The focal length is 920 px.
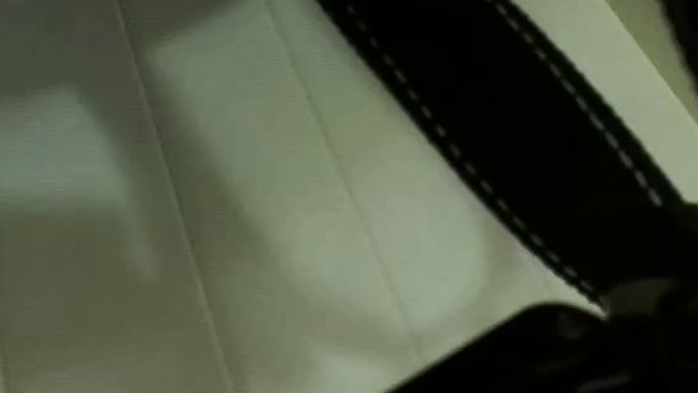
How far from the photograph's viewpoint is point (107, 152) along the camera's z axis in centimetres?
49.5

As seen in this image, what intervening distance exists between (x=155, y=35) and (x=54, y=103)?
0.075 metres

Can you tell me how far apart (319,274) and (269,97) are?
0.406 feet

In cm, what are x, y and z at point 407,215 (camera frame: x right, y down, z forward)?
(3.2, 1.0, 50.4)

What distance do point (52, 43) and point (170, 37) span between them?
61 millimetres

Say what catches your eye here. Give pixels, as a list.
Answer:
- strap [480,80]

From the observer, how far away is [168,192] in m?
0.485

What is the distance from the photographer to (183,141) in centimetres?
50.9

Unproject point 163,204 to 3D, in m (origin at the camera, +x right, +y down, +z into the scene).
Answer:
(-0.088, 0.003, 0.480)

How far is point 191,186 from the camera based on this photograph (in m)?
0.490

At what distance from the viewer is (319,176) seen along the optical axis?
20.10 inches

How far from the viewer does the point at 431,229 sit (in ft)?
1.640

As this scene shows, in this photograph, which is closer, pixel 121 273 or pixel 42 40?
pixel 121 273

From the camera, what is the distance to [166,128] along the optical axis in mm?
512

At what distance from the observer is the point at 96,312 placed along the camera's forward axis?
0.436 m

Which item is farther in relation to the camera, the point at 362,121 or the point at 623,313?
the point at 362,121

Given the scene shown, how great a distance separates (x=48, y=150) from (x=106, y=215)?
49 mm

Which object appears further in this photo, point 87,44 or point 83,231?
point 87,44
